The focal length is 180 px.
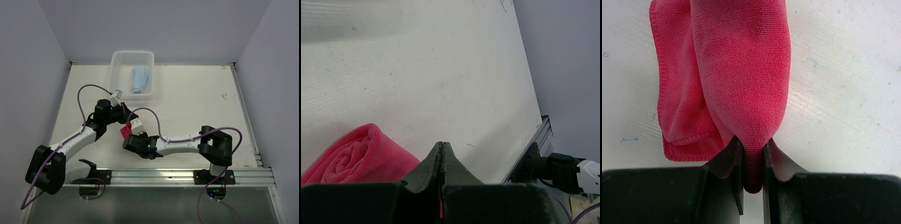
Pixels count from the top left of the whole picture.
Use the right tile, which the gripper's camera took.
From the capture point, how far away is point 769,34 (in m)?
0.127

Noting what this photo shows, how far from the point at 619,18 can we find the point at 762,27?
0.137m

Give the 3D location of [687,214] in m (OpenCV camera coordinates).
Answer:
(-0.011, 0.017, 0.031)

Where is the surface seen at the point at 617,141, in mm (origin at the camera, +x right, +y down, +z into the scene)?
(-130, 25, 171)

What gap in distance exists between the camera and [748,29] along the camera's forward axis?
0.126 meters

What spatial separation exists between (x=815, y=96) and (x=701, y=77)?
0.398ft

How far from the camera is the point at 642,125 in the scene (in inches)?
6.82

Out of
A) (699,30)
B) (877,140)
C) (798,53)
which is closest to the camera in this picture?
(699,30)

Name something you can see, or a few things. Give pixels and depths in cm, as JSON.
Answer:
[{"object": "pink-red towel", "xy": [742, 70], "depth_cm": 12.3}]

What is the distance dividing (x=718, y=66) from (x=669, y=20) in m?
0.075

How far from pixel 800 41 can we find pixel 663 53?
0.133 meters

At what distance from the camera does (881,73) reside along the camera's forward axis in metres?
0.207

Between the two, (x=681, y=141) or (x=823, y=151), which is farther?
(x=823, y=151)

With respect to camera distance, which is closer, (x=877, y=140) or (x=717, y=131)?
(x=717, y=131)

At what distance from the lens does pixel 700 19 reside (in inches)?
5.04

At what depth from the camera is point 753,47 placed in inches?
4.97

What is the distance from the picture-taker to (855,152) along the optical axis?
0.683 feet

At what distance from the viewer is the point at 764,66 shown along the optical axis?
0.412 ft
